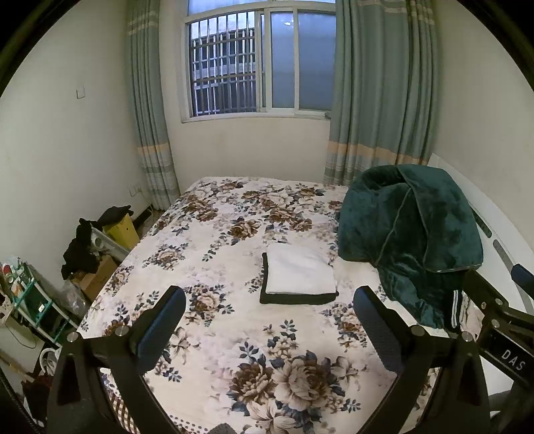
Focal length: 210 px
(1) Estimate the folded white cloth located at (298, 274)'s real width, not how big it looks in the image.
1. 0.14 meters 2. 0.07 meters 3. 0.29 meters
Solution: 3.
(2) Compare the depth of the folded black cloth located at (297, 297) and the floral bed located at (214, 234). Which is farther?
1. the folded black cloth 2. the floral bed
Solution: 2.
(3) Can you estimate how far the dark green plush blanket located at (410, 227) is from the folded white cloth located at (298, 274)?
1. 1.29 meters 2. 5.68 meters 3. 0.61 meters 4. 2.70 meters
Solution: 3.
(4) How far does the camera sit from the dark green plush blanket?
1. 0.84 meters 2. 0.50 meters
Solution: 1.
